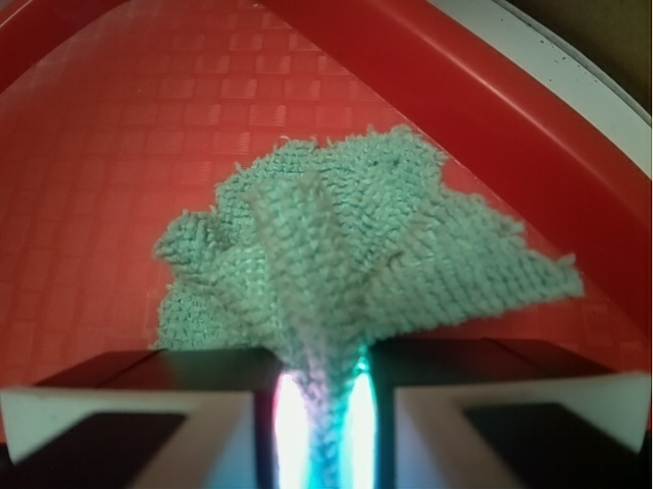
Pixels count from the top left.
Prompt: Pixel (140,277) — depth (centimeters)?
Response: ~7.8 cm

Prompt: How far away does pixel (65,219) sit from the point where this was shot (centimeters)?
Response: ~8.0 cm

Prompt: I need to know if pixel (611,19) is closer than 5.6 cm to the camera. True or false?
Response: false

Prompt: How far from pixel (65,219) is pixel (140,277) (centimeters)?
Response: ~2.5 cm

Prompt: Measure pixel (149,52) to pixel (361,142), straight line. Use centimeters.
Response: ~6.7 cm

Prompt: please estimate depth for pixel (149,52)
Use centimeters.
Response: ~9.3 cm

Prompt: What is the distance between pixel (210,165) and pixel (611,19), measured point to point (centimeters)?
Response: ~12.8 cm

Prompt: depth of pixel (361,142)
Use centimeters.
Response: ~8.6 cm

